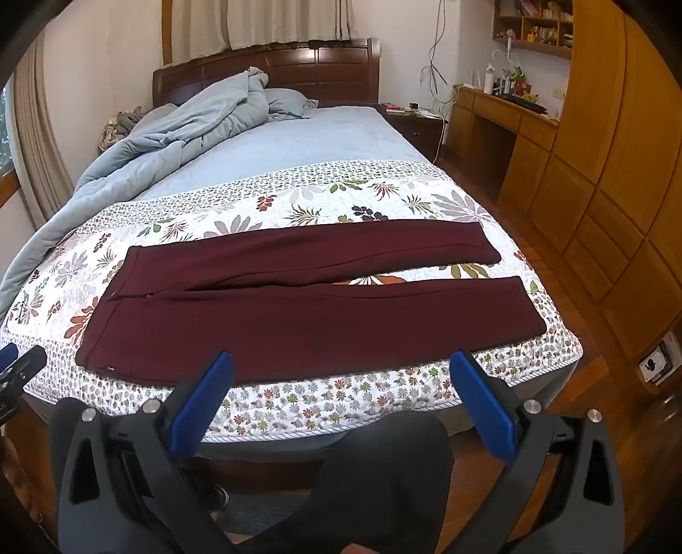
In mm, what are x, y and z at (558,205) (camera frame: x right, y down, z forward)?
(1171, -405, 1020)

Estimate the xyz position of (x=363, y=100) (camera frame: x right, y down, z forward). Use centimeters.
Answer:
(15.3, -131.1, 158.5)

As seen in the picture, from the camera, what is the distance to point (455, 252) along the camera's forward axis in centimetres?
46.1

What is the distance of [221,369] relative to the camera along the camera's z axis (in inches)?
3.82

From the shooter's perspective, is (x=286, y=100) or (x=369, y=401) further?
(x=286, y=100)

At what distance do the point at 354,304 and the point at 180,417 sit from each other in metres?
0.34

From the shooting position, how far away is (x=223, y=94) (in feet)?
3.38

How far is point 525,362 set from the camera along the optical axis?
334 millimetres

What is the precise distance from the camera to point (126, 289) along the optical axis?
1.325 feet

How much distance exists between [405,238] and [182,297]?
425mm

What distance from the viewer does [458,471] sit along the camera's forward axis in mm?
558

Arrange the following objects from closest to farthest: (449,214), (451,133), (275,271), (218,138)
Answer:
(275,271)
(449,214)
(218,138)
(451,133)

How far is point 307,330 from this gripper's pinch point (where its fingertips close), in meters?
0.24

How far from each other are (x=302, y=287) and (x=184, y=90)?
2.00 meters

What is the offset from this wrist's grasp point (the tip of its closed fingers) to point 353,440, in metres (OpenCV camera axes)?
(0.011, 0.152, 0.137)

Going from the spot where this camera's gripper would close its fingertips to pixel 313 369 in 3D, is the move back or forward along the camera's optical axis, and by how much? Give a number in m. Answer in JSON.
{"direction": "forward", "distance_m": 0.198}

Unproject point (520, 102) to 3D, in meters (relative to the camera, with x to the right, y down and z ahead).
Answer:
(1.335, -1.330, 1.280)

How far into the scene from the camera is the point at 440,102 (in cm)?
172.5

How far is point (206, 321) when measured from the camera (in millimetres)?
368

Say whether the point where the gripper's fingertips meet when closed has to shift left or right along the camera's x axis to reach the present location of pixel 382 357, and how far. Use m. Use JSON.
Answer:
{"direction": "right", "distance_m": 0.051}

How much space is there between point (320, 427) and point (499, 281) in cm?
38.6

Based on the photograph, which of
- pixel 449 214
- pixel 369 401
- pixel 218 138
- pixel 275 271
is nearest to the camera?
pixel 369 401

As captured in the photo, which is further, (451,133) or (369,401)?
(451,133)

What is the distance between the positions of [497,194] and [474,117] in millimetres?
641

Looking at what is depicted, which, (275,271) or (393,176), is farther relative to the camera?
(393,176)

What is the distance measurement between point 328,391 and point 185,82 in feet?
7.16

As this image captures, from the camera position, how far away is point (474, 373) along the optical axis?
9.1 cm
